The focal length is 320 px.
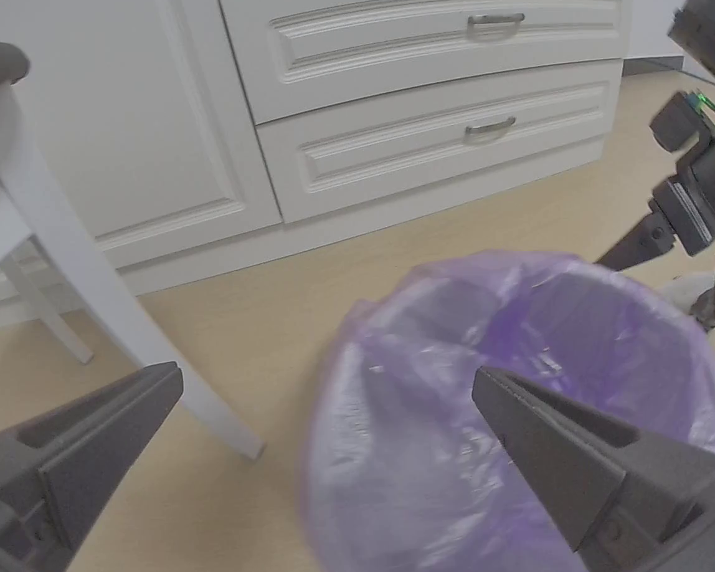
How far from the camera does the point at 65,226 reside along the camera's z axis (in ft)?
0.405

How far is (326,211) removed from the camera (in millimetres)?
543

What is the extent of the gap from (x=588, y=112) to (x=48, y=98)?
998mm

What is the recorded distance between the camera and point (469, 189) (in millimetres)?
617

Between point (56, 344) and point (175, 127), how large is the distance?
0.502 meters

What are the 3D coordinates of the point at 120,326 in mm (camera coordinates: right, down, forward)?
(-143, 32, 170)

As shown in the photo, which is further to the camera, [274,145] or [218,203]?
[218,203]

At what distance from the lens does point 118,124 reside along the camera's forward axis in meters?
0.333

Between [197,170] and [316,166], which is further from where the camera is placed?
[316,166]

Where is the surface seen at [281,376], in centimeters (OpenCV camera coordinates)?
(-10.1, 12.7, 44.0)

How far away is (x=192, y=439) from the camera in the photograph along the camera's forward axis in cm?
38.1

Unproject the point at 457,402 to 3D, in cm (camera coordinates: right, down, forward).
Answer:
(5.4, 6.4, 17.3)

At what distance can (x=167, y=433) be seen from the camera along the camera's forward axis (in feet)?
1.267

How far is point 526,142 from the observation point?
56.7cm

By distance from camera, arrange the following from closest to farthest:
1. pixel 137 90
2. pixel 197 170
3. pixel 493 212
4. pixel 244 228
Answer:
pixel 137 90 < pixel 197 170 < pixel 244 228 < pixel 493 212

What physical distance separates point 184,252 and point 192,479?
36.4 centimetres

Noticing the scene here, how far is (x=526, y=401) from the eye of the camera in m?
0.075

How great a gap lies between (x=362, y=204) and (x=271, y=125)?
21.8cm

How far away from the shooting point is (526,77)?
46.3 centimetres

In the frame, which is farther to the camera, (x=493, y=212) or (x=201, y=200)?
(x=493, y=212)

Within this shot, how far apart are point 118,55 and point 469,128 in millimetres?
556

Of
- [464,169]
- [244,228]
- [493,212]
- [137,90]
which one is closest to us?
[137,90]

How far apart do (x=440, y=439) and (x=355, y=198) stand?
1.450ft
